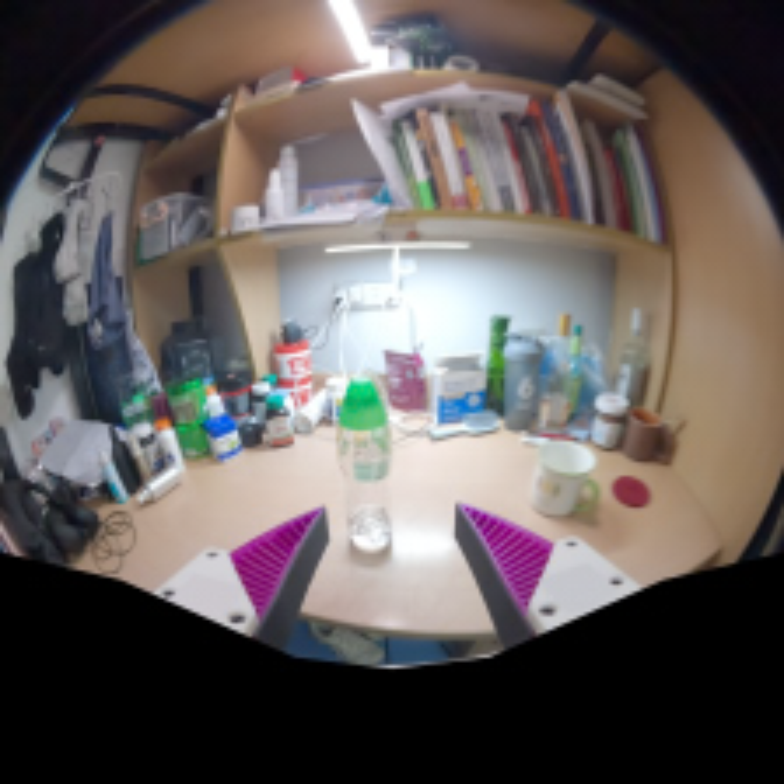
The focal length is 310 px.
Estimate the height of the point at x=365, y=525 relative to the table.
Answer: 5.2 centimetres
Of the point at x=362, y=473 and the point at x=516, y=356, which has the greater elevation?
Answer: the point at x=516, y=356
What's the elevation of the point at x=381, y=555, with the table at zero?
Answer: 0.0 centimetres
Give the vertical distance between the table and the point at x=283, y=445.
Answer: 0.0 centimetres
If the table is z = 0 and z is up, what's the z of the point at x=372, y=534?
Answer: 3.6 centimetres
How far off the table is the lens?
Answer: 32.9 centimetres
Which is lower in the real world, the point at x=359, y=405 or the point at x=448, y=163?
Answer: the point at x=359, y=405
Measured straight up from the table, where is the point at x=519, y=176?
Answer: 55.6 centimetres
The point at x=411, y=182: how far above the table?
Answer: 53.4 centimetres
